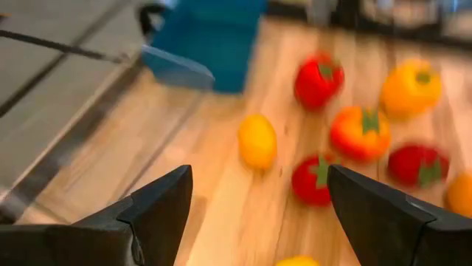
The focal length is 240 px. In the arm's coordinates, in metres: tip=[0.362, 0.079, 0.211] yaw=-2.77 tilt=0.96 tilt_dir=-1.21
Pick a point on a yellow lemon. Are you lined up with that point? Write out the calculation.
Yellow lemon: pixel (258, 140)
Going straight down, the gripper lands at: (244, 255)
Offset right in the picture ≈ 0.020 m
Offset up in the picture ≈ 0.136 m
Picture right, in the arm's axes = (cos(yaw), sin(yaw)) = (cos(-2.77), sin(-2.77)) = (-0.932, -0.363)
Picture up, in the arm's axes = (-sin(yaw), cos(yaw)) = (0.363, -0.932)
Move = offset right × picture right + offset up × picture up = 0.020 × (-0.932, -0.363) + 0.136 × (0.363, -0.932) = (0.031, -0.134) m
Goal = tip + move = (0.362, 0.079) + (0.031, -0.134) = (0.393, -0.055) m
Length of the move = √(0.031² + (-0.134)²) = 0.138 m
Lined up (within 0.02 m)? 0.138 ≥ 0.02, so no
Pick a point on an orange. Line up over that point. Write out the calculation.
Orange: pixel (459, 191)
Going straight down, the gripper lands at: (244, 255)
Offset right in the picture ≈ 0.280 m
Offset up in the picture ≈ 0.071 m
Picture right, in the arm's axes = (cos(yaw), sin(yaw)) = (cos(-2.77), sin(-2.77)) = (-0.932, -0.363)
Picture up, in the arm's axes = (-sin(yaw), cos(yaw)) = (0.363, -0.932)
Move = offset right × picture right + offset up × picture up = 0.280 × (-0.932, -0.363) + 0.071 × (0.363, -0.932) = (-0.235, -0.168) m
Goal = tip + move = (0.362, 0.079) + (-0.235, -0.168) = (0.127, -0.089) m
Length of the move = √((-0.235)² + (-0.168)²) = 0.289 m
Lined up already (within 0.02 m)? 0.289 ≥ 0.02, so no
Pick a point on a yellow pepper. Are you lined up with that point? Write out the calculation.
Yellow pepper: pixel (410, 94)
Going straight down, the gripper lands at: (244, 255)
Offset right in the picture ≈ 0.257 m
Offset up in the picture ≈ 0.214 m
Picture right, in the arm's axes = (cos(yaw), sin(yaw)) = (cos(-2.77), sin(-2.77)) = (-0.932, -0.363)
Picture up, in the arm's axes = (-sin(yaw), cos(yaw)) = (0.363, -0.932)
Move = offset right × picture right + offset up × picture up = 0.257 × (-0.932, -0.363) + 0.214 × (0.363, -0.932) = (-0.162, -0.293) m
Goal = tip + move = (0.362, 0.079) + (-0.162, -0.293) = (0.200, -0.214) m
Length of the move = √((-0.162)² + (-0.293)²) = 0.335 m
Lined up (within 0.02 m)? 0.335 ≥ 0.02, so no
